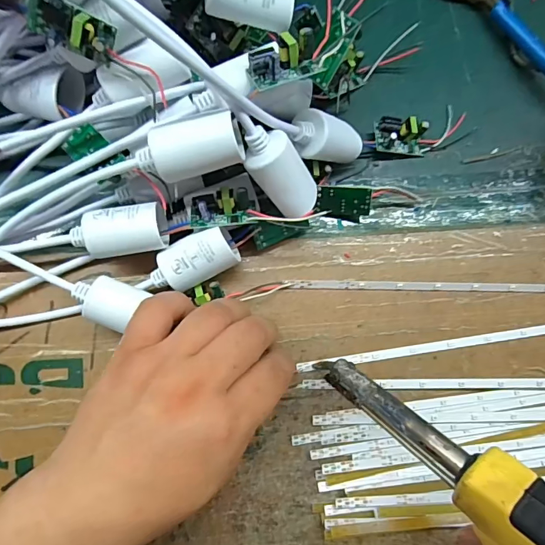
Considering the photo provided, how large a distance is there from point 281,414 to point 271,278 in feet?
0.29

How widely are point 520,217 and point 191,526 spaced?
29.8 centimetres

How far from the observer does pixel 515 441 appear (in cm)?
26.0

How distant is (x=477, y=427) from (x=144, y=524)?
208mm

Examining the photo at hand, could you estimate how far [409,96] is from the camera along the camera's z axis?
0.32 m

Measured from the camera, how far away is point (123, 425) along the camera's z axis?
0.611 ft

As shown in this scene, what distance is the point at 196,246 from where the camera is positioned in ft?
0.82

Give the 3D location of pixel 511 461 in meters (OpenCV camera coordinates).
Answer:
(0.105, 0.083, 0.178)

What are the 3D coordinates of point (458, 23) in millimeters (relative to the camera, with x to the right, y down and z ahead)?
(134, -177, 325)

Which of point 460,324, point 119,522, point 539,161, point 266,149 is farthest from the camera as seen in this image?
point 539,161

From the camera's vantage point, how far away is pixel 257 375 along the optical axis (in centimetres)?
20.7

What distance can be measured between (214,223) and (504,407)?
0.22 m

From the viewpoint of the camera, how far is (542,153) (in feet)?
1.01

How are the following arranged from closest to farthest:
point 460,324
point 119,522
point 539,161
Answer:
point 119,522, point 460,324, point 539,161

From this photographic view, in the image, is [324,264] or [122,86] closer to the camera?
[122,86]

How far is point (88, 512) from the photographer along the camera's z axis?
17.9cm

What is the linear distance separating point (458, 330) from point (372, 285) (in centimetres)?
6.5

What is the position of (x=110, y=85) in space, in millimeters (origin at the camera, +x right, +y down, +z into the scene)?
(-84, -96, 236)

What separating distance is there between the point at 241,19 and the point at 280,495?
268mm

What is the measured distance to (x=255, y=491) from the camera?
0.26 m

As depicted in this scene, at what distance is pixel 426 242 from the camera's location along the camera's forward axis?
28.8cm

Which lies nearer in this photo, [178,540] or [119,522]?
[119,522]

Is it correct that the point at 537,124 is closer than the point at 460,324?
No
